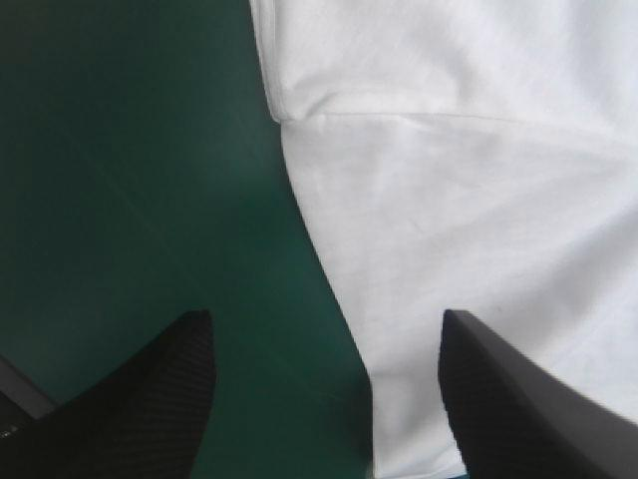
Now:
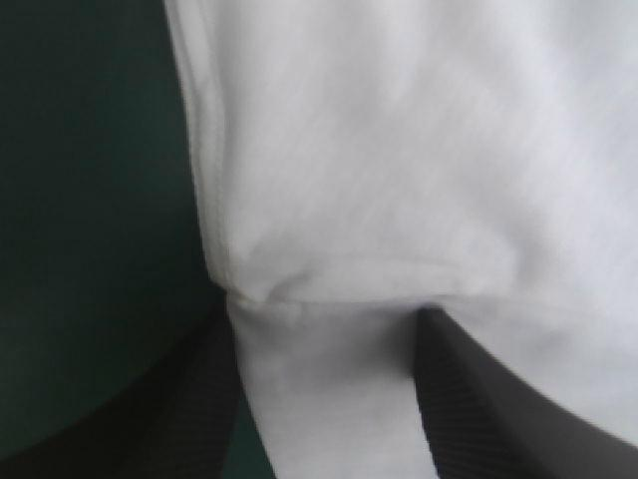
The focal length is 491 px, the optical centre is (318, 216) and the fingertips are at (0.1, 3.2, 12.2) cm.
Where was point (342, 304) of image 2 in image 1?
[350, 113]
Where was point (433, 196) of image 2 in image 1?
[400, 47]
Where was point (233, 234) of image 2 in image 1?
[284, 76]
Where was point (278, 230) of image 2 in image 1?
[309, 74]
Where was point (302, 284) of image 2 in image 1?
[325, 102]
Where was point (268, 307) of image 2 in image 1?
[306, 119]
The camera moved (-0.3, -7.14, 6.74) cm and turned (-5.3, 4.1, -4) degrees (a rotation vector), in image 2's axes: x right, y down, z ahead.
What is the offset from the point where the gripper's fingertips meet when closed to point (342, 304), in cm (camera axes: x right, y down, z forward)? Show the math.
In image 1: (350, 113)
Lens distortion: small
With the camera's turn undone = (350, 113) rotated by (5.3, -4.1, 4) degrees = (324, 66)
Shift in y = 66 - 304 = -238 px
Pixels from centre = 66 - 216 = -150 px
Depth = (focal length * move down - pixels from centre * move ahead) / shift = (491 * (-7.14) - (-150) * 6.74) / (-238) = (-3505.74 - (-1011)) / (-238) = -2494.74 / (-238) = 10.5 cm
Right of the camera = (x - centre x) * depth / focal length = (342 - 318) * 10.5 / 491 = 0.5 cm
Down from the camera = (y - centre y) * depth / focal length = (304 - 216) * 10.5 / 491 = 1.9 cm
Offset = (right, down, depth) - fingertips = (0.5, 1.9, 10.5) - (0.1, 3.2, 12.2) = (0.4, -1.3, -1.7) cm
Would the fingertips close on that exact spot? no
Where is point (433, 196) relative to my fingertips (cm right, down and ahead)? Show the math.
In image 1: (400, 47)
Lens distortion: small
With the camera's turn undone = (400, 47) rotated by (5.3, -4.1, 4) degrees = (380, 2)
Shift in y = 2 - 196 = -194 px
Pixels from centre = 2 - 216 = -214 px
Depth = (focal length * move down - pixels from centre * move ahead) / shift = (491 * (-7.14) - (-214) * 6.74) / (-194) = (-3505.74 - (-1442.36)) / (-194) = -2063.38 / (-194) = 10.6 cm
Right of the camera = (x - centre x) * depth / focal length = (433 - 318) * 10.6 / 491 = 2.5 cm
Down from the camera = (y - centre y) * depth / focal length = (196 - 216) * 10.6 / 491 = -0.4 cm
Offset = (right, down, depth) - fingertips = (2.5, -0.4, 10.6) - (0.1, 3.2, 12.2) = (2.4, -3.6, -1.6) cm
Would the fingertips close on that exact spot? no
